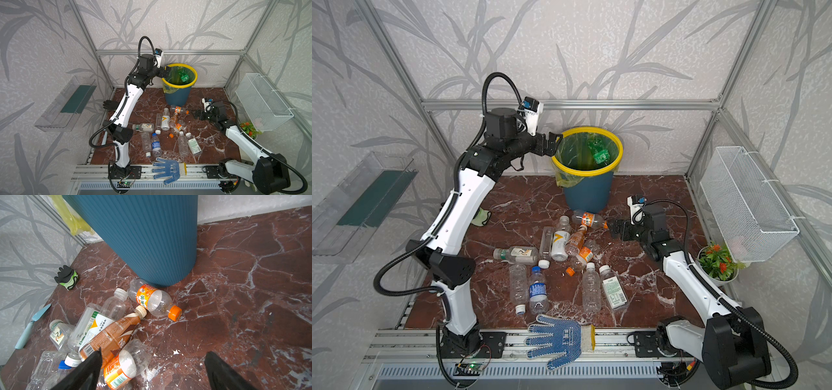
### How far does the hand have to reach forward to get level with the brown-labelled bottle located at 114,335? Use cm. Format: JSON
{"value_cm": 11.1}

### what depth is the orange-capped bottle located at 153,300 at
Use cm. Format: JSON
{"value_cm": 25.5}

### Tell me the sideways offset of the brown-labelled bottle located at 114,335 relative to the end effector. Use cm. Format: JSON Positive means left.
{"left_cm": 7.7}

